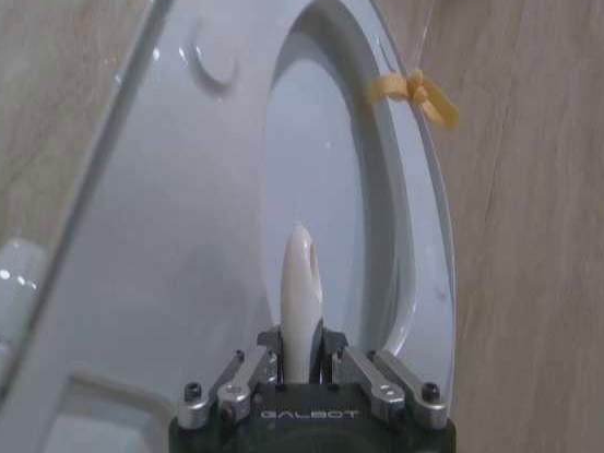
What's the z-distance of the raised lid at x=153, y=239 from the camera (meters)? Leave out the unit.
0.196
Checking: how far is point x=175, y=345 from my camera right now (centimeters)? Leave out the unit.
20.6
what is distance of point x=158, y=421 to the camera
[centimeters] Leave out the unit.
20.6
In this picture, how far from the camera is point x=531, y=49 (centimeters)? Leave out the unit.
78.9
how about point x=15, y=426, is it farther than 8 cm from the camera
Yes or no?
yes
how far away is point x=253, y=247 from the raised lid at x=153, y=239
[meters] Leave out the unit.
0.064
